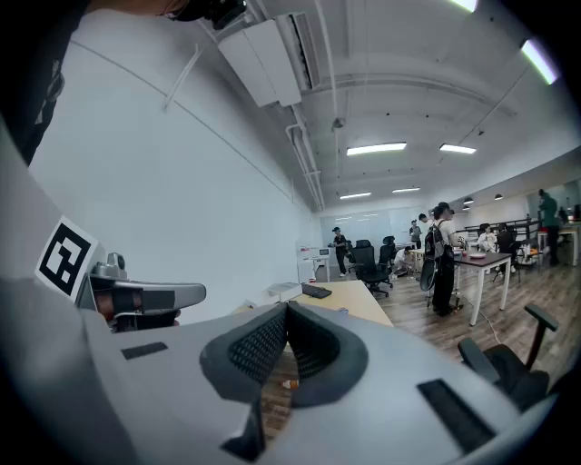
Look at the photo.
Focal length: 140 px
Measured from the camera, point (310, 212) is 5353mm away.
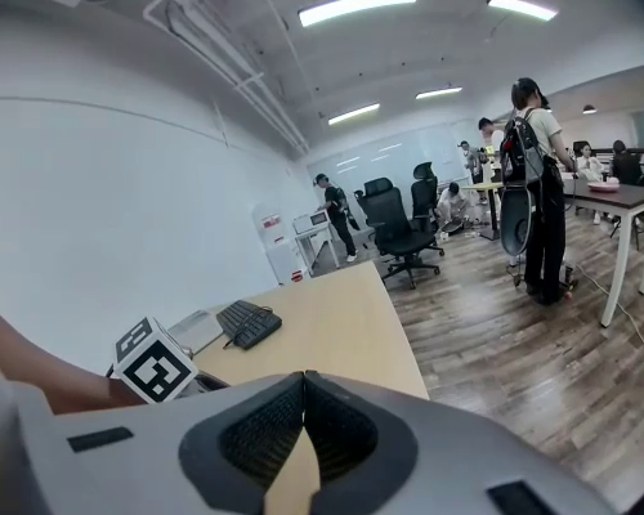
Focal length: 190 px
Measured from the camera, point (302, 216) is 3235mm away.
